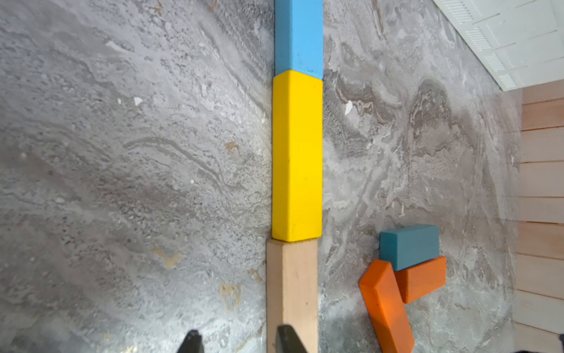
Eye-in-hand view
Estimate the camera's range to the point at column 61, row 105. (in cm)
9.0 cm.

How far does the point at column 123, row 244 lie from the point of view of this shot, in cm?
10.4 cm.

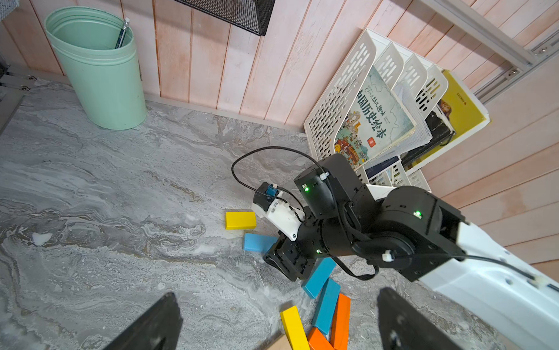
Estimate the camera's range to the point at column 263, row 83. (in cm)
54.6 cm.

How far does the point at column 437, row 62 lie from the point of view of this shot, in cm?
56.3 cm.

